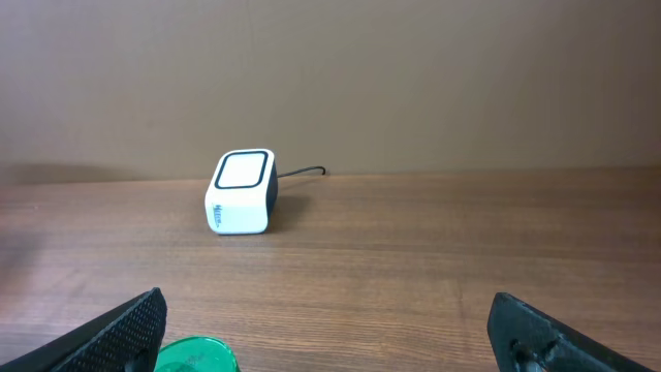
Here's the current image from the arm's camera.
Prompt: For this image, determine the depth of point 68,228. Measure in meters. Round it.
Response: approximately 0.55 meters

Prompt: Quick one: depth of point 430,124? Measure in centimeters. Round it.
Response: approximately 58 centimeters

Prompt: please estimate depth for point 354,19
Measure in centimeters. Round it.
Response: approximately 52 centimeters

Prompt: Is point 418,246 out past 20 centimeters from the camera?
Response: yep

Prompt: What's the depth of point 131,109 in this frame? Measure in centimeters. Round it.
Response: approximately 65 centimeters

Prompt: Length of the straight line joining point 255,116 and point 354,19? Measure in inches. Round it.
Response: approximately 9 inches

